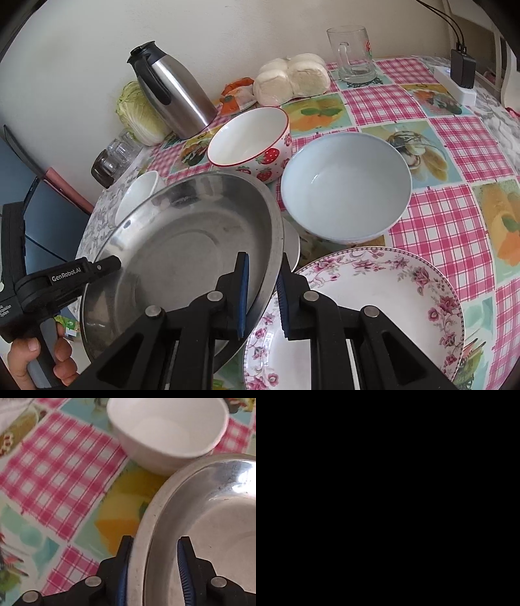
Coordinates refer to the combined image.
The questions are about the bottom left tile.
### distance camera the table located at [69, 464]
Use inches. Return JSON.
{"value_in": 8.7}

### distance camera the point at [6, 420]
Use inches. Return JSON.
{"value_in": 9.7}

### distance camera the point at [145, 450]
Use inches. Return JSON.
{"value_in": 6.7}

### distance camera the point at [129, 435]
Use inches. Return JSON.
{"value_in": 6.4}

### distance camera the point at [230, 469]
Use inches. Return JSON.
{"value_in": 5.8}

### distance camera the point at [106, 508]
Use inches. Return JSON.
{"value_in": 8.1}

